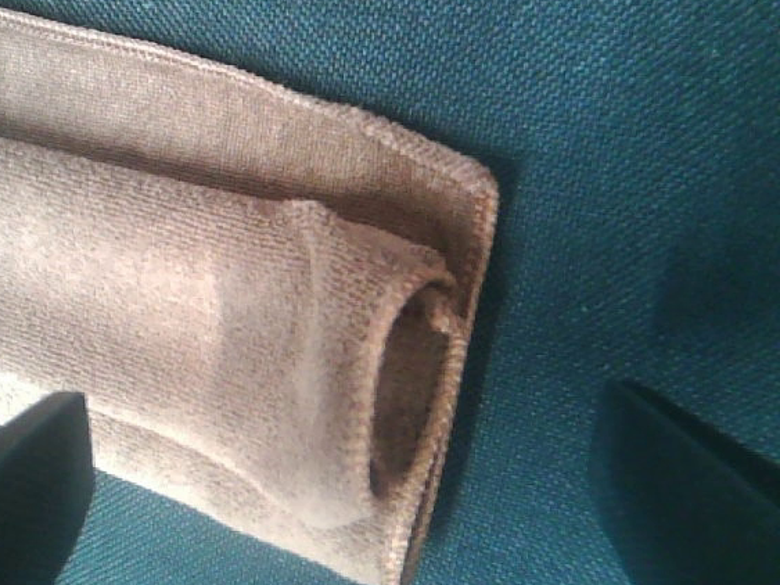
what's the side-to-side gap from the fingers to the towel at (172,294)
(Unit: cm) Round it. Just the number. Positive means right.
-3
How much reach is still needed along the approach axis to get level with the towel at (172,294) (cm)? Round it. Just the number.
3
